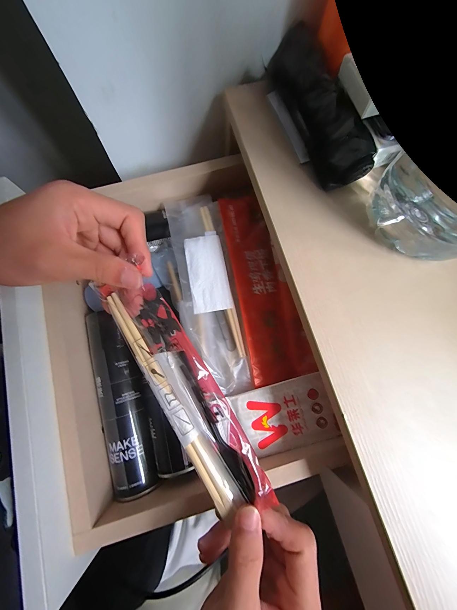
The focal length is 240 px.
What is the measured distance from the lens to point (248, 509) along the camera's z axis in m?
0.166

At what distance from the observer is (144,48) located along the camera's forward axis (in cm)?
22.9

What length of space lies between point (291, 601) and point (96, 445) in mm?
205

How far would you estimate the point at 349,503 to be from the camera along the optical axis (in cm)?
29.6

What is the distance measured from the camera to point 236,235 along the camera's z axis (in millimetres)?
298

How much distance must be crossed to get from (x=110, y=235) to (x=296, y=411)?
236 mm

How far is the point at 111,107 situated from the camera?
258mm

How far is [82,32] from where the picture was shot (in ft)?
0.676

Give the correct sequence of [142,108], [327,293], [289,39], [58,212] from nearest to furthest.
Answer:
1. [58,212]
2. [327,293]
3. [289,39]
4. [142,108]

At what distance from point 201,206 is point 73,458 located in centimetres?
29.9

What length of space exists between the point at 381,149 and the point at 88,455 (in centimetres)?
39.0

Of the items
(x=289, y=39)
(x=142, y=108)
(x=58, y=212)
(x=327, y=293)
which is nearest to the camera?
(x=58, y=212)

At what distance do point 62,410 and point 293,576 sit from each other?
0.738 ft

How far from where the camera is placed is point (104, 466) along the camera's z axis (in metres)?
0.250

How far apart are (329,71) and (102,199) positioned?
22.3 cm

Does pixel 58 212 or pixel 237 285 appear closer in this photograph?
pixel 58 212

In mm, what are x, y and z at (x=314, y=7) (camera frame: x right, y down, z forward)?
(76, -261, 212)

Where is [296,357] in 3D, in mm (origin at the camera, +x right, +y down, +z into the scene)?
(76, 58, 269)

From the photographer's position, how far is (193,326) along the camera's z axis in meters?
0.274

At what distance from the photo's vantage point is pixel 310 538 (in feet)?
0.535

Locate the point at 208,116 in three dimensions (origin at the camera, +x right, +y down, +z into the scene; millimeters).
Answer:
(-24, -219, 281)

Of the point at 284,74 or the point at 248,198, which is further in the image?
the point at 248,198
